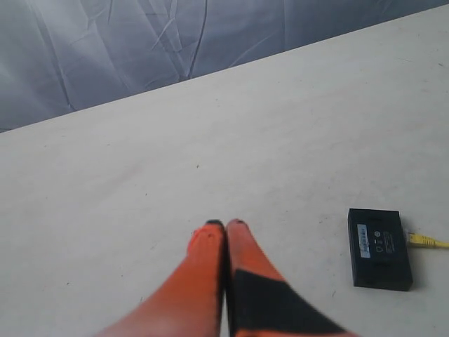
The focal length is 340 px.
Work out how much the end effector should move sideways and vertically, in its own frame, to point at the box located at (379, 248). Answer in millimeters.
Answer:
162 mm right, 149 mm down.
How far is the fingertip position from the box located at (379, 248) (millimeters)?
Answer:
Approximately 302 mm.
